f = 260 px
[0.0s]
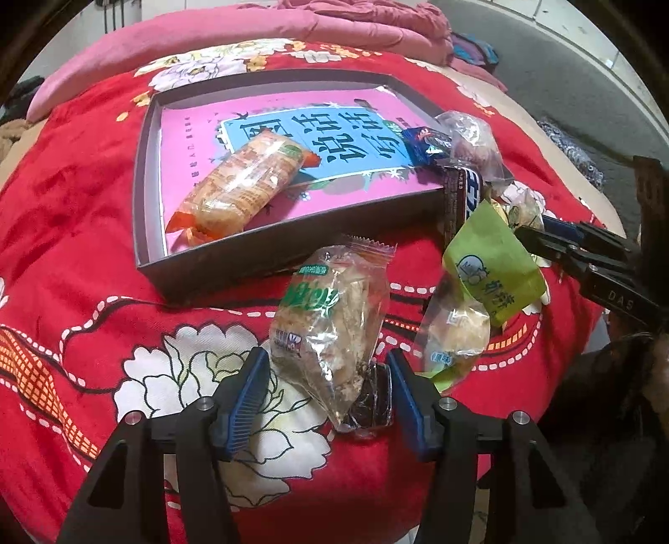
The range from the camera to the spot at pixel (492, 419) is 2.6 in.
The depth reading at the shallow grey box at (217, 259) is 4.2 in.
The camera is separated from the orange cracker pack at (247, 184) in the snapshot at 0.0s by 4.8 in.
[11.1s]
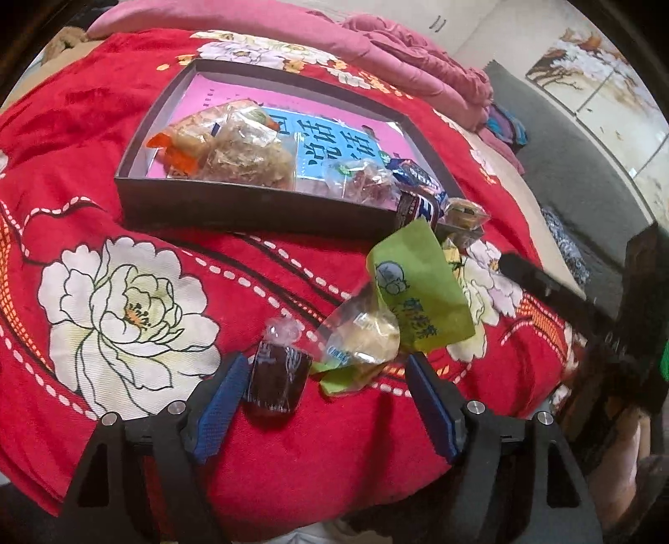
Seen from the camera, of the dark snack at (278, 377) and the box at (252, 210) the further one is the box.
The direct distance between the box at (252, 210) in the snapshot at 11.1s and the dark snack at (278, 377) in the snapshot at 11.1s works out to 3.5 in.
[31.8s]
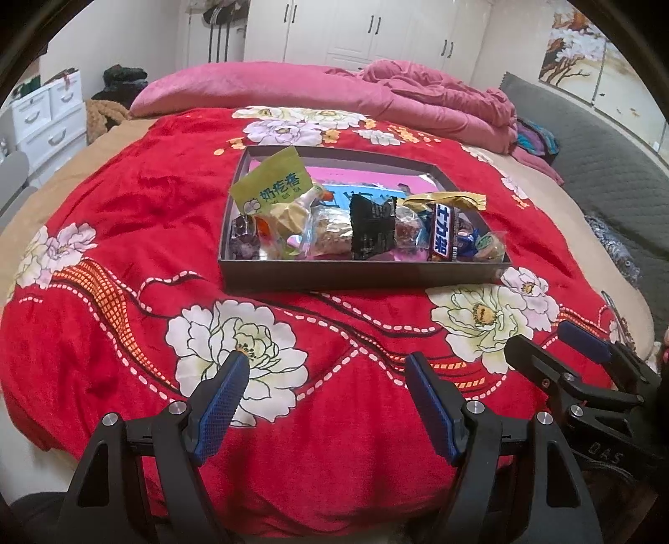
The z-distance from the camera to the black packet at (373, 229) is 7.7 in.
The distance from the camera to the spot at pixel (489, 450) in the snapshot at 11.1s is 2.0 in.
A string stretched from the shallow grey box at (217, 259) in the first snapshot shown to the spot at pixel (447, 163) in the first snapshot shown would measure 5.5 in.
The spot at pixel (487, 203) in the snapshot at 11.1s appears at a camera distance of 13.2 in.
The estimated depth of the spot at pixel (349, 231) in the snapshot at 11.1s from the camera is 6.7 in.
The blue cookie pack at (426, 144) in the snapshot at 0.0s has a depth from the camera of 7.3 in.
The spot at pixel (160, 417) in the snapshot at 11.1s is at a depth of 2.4 in.
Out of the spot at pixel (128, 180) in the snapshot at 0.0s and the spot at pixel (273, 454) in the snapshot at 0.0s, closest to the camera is the spot at pixel (273, 454) in the snapshot at 0.0s.
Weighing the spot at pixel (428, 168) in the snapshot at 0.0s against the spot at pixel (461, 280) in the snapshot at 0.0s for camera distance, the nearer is the spot at pixel (461, 280) in the snapshot at 0.0s.
